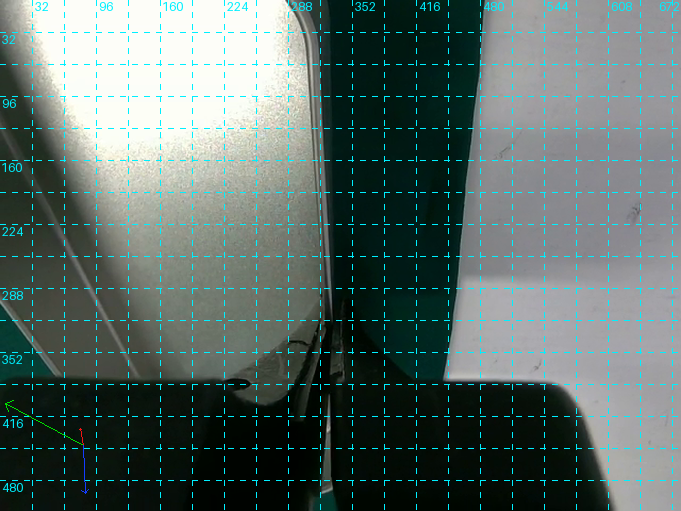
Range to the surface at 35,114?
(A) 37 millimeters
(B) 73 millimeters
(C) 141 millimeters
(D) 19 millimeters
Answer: (C) 141 millimeters
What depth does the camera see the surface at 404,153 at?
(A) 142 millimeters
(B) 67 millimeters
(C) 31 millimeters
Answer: (A) 142 millimeters
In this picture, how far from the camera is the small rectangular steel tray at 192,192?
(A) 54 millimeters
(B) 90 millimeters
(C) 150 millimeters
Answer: (C) 150 millimeters
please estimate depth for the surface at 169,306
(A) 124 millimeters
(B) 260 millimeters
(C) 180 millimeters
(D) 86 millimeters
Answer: (C) 180 millimeters
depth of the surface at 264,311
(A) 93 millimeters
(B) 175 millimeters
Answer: (B) 175 millimeters
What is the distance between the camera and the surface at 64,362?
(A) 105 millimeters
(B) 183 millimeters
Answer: (B) 183 millimeters
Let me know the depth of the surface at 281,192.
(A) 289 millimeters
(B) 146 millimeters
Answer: (B) 146 millimeters
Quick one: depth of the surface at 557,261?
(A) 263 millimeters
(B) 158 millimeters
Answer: (B) 158 millimeters
